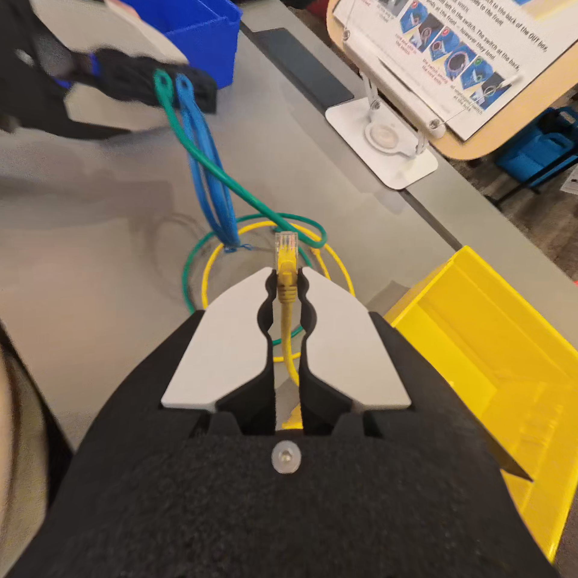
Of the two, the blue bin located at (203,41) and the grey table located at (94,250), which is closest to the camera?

The grey table

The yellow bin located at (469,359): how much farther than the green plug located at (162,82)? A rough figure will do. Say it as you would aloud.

Eighteen centimetres

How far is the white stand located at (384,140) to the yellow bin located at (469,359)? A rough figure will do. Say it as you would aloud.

Forty-three centimetres

